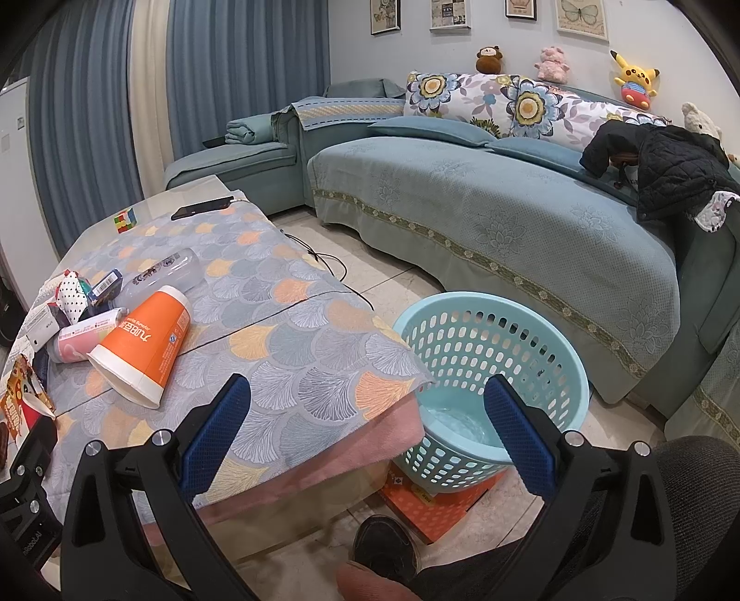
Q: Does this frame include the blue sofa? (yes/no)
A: Yes.
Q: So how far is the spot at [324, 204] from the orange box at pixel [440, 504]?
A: They're about 128.4 cm apart.
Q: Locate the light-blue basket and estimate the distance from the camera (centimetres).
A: [490, 352], 45.8 cm
